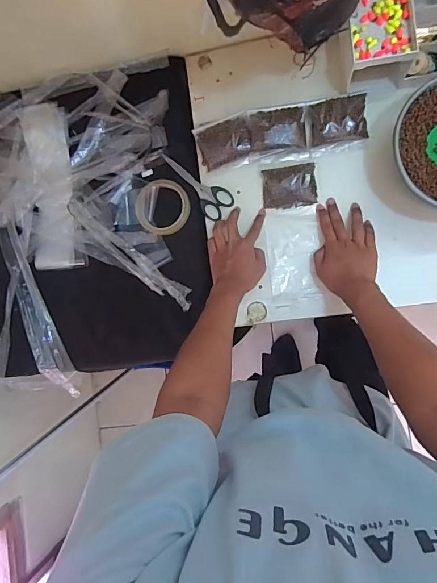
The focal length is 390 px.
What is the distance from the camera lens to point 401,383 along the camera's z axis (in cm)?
42.2

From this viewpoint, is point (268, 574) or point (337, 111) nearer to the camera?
point (268, 574)

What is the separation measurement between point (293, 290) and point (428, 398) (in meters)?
0.31

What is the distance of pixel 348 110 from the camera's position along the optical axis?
2.068 feet

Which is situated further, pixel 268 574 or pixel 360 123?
pixel 360 123

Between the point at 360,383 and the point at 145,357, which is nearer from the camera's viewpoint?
the point at 360,383

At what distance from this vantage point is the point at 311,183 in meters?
0.66

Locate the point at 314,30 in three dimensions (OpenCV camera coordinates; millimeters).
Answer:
(132, -360, 541)

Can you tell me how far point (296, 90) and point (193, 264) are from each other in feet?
1.17

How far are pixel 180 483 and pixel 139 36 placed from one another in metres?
0.70

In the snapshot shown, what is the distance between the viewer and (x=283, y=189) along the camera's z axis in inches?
26.16

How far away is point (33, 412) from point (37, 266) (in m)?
0.62

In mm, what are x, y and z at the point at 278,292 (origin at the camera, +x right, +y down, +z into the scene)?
(102, 2, 667)

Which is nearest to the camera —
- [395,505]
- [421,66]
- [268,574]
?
[268,574]

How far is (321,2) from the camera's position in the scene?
0.49 meters

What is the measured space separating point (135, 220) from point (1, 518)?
0.80 metres

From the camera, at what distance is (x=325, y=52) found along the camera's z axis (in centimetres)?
66.9

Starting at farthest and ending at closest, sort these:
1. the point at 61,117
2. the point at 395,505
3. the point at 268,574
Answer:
1. the point at 61,117
2. the point at 395,505
3. the point at 268,574

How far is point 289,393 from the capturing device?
0.56 meters

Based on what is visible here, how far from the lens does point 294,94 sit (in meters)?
0.69

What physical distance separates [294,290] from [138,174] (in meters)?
0.34

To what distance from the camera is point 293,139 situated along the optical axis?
644mm

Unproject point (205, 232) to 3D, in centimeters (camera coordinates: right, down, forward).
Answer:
(-2.4, -10.4, 69.2)
